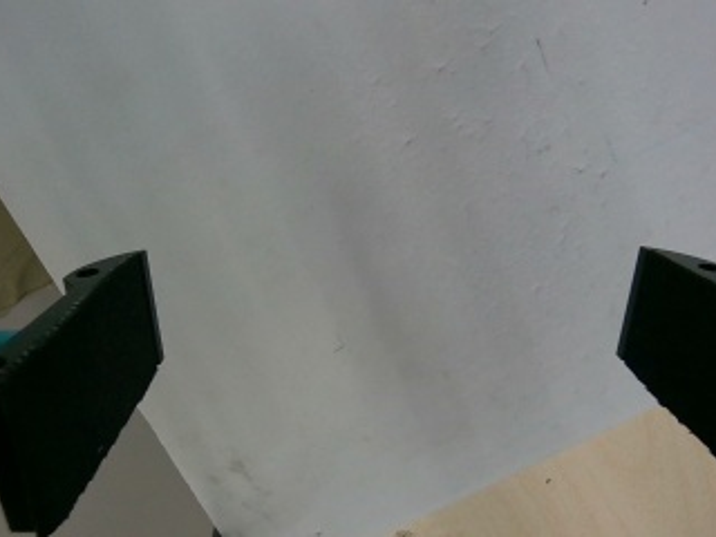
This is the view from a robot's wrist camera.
Need depth of the surface at (195, 294) from the camera. Roughly is fine. Use a full sentence.
Answer:
Seen from the camera, the surface at (195, 294) lies at a depth of 214 mm.
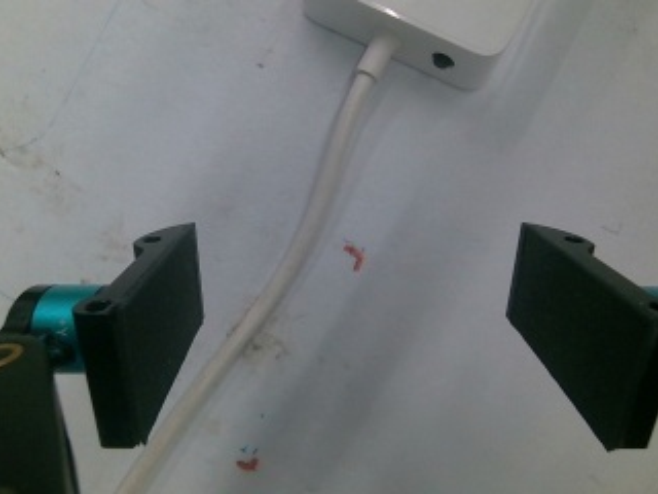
Need depth of the surface at (414, 44) from the camera. Roughly is fine. Use a full sentence.
Answer:
Seen from the camera, the surface at (414, 44) lies at a depth of 170 mm.
